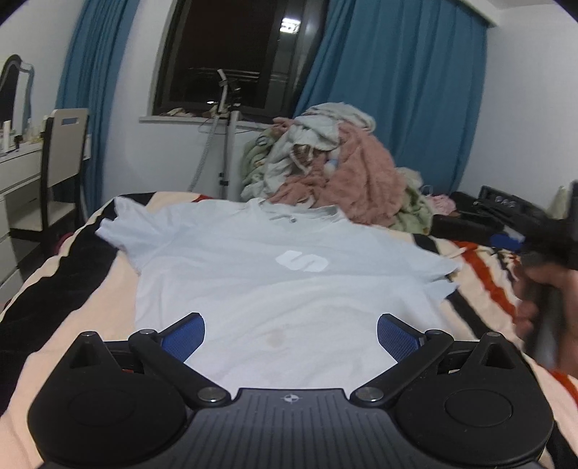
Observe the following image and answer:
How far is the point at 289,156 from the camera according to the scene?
1.209m

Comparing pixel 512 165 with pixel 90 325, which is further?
pixel 512 165

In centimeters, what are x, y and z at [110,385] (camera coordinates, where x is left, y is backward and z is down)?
(4.8, -5.3, 3.5)

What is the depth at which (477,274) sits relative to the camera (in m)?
0.634

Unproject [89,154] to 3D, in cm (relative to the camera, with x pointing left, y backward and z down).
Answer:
(126.8, -125.5, -61.3)

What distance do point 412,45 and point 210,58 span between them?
137.4cm

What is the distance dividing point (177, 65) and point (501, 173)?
2.330m

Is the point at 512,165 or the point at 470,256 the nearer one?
the point at 470,256

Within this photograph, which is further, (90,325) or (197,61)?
(197,61)

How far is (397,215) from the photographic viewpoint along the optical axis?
1349 mm

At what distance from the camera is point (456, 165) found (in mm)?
1771

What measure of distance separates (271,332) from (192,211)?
0.336 m

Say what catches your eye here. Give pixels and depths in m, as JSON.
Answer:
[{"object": "striped blanket", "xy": [481, 274], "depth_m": 0.636}]

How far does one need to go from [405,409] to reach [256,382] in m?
0.232

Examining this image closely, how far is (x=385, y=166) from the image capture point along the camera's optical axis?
1221 mm

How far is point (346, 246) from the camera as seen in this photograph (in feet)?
1.891

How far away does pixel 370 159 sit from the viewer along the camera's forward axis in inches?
45.91

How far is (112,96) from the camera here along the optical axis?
4.040ft
